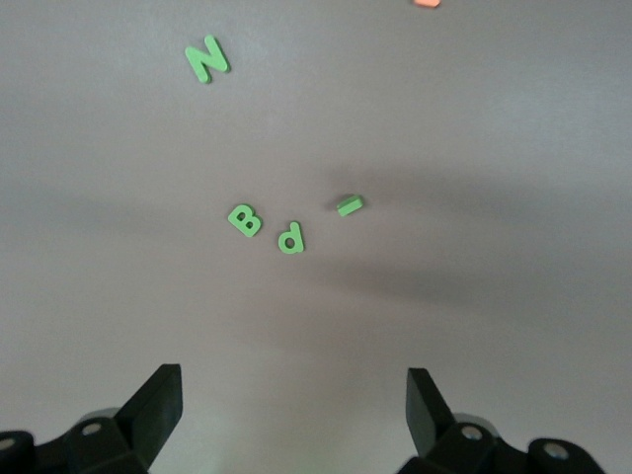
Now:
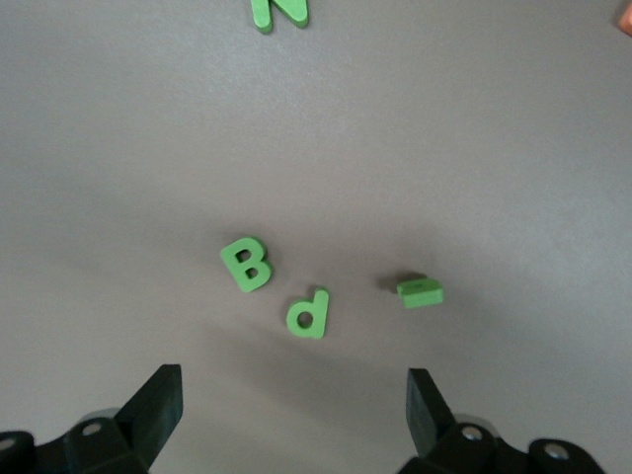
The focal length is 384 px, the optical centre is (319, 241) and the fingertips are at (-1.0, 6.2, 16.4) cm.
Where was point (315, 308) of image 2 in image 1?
[293, 234]
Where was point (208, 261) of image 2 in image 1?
[220, 225]
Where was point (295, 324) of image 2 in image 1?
[285, 247]
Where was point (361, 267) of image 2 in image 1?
[313, 201]
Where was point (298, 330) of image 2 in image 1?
[288, 250]
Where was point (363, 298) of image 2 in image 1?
[320, 219]
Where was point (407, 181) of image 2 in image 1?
[321, 141]
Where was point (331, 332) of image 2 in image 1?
[307, 245]
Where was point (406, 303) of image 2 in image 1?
[340, 213]
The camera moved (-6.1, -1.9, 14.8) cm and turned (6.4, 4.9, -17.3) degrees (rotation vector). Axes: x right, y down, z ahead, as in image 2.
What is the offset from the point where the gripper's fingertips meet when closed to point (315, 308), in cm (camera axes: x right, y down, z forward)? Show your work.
Match in image 1: (293, 234)
Lens distortion: small
Corrected for the turn = (293, 234) rotated by (-6.4, -4.9, 17.3) degrees = (257, 264)
Shift in x = 257 - 315 = -58 px
Pixels from centre = 257 - 319 = -62 px
Depth = (focal length · move right - pixels from centre · move ahead) / shift = (384 · (-6.1) - (-62) · 14.8) / (-58) = (-2342.4 - (-917.6)) / (-58) = -1424.8 / (-58) = 24.6 cm
Right of the camera = (x - centre x) · depth / focal length = (315 - 319) · 24.6 / 384 = -0.3 cm
Down from the camera = (y - centre y) · depth / focal length = (308 - 241) · 24.6 / 384 = 4.3 cm
From the fingertips = (right, down, depth) - fingertips = (-0.3, 4.3, 24.6) - (-1.0, 6.2, 16.4) = (0.7, -1.9, 8.2) cm
Between the fingers? no
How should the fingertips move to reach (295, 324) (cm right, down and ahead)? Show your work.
Match in image 1: (285, 247)
Lens distortion: small
Corrected for the turn = (285, 247) rotated by (-6.4, -4.9, 17.3) degrees = (245, 274)
Shift in x = 245 - 295 = -50 px
Pixels from centre = 245 - 319 = -74 px
Depth = (focal length · move right - pixels from centre · move ahead) / shift = (384 · (-6.1) - (-74) · 14.8) / (-50) = (-2342.4 - (-1095.2)) / (-50) = -1247.2 / (-50) = 24.9 cm
Right of the camera = (x - centre x) · depth / focal length = (295 - 319) · 24.9 / 384 = -1.6 cm
Down from the camera = (y - centre y) · depth / focal length = (324 - 241) · 24.9 / 384 = 5.4 cm
From the fingertips = (right, down, depth) - fingertips = (-1.6, 5.4, 24.9) - (-1.0, 6.2, 16.4) = (-0.6, -0.8, 8.5) cm
Between the fingers? no
